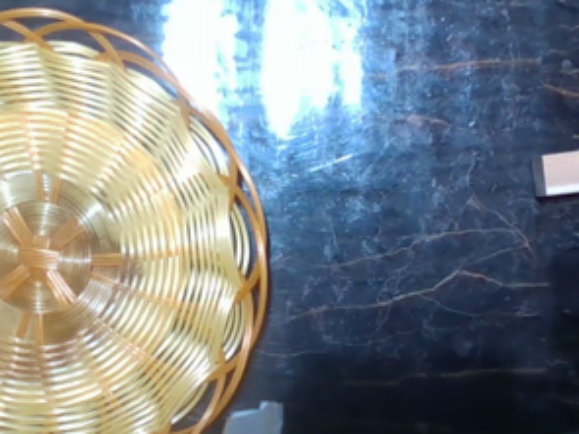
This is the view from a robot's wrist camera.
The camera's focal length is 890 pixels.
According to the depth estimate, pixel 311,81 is 42.3 cm from the camera.
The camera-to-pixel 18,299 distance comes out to 41.9 cm.
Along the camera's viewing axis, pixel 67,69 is 40.4 cm out.
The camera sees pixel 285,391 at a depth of 42.7 cm.
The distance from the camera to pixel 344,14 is 42.2 cm.
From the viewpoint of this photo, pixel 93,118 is 41.3 cm away.
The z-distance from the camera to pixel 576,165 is 40.4 cm.
